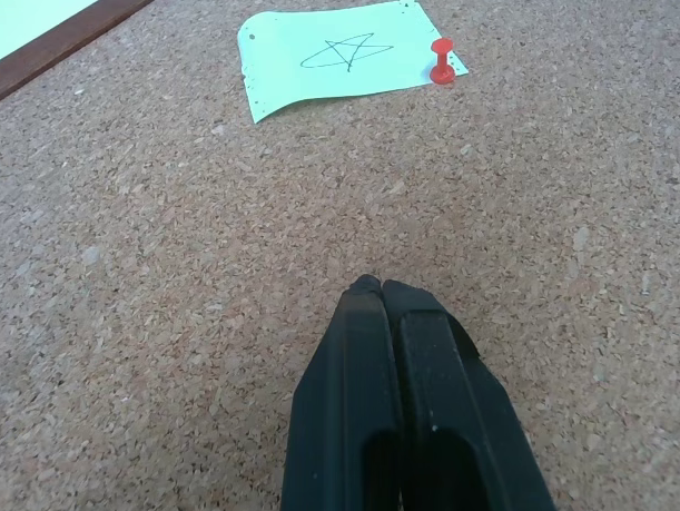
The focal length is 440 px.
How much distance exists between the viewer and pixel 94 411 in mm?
98

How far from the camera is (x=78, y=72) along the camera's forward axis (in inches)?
6.40

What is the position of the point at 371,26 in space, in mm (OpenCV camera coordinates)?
(12, -88, 167)

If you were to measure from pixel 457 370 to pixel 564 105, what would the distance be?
11.4cm

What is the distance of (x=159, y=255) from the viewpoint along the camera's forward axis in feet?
0.386

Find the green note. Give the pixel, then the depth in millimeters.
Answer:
[332,58], 157 millimeters

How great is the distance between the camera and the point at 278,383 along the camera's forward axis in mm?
99

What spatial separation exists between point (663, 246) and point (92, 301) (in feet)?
0.484

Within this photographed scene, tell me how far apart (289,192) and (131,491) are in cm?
8.2

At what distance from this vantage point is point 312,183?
0.421 feet

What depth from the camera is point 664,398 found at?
92 mm

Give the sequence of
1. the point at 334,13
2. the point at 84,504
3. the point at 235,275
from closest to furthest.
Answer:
1. the point at 84,504
2. the point at 235,275
3. the point at 334,13

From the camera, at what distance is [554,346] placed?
3.91 inches

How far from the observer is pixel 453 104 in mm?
143

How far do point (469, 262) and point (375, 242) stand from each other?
2.5cm

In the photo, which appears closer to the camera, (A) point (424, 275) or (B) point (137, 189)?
(A) point (424, 275)

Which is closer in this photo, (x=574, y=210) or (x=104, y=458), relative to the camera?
(x=104, y=458)

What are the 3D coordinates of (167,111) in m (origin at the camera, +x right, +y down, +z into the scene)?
(-0.058, -0.049, 0.148)
